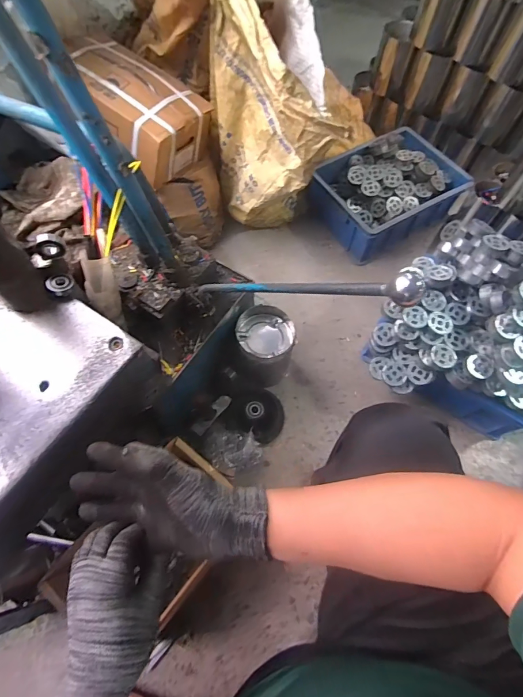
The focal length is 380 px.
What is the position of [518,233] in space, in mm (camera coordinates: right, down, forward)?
(639, -285, 940)

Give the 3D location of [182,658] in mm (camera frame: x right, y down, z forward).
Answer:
(-151, 596, 742)

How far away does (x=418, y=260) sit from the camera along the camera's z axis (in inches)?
37.55

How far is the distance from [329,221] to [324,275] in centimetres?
16.4

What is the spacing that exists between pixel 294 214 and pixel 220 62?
1.539ft

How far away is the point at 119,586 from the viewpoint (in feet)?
1.164

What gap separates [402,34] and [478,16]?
21.9 centimetres

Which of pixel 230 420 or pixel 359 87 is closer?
pixel 230 420

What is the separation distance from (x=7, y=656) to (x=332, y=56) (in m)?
2.141

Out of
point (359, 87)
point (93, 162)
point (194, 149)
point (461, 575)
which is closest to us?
point (461, 575)

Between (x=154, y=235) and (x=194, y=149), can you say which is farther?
(x=194, y=149)

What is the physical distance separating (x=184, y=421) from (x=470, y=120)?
1254mm

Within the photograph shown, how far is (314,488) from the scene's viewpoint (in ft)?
1.204

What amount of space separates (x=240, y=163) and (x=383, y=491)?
0.930 metres

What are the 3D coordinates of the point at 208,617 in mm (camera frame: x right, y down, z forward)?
(-109, 554, 793)

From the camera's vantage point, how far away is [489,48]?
3.446 ft

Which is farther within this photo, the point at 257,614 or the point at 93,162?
the point at 257,614

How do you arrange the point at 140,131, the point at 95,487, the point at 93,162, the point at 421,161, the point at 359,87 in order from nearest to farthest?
the point at 95,487
the point at 93,162
the point at 140,131
the point at 421,161
the point at 359,87

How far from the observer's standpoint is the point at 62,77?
0.389 metres

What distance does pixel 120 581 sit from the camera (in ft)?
1.173

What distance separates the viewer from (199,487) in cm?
34.2

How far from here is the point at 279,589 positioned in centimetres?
81.2

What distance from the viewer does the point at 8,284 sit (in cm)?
50.1
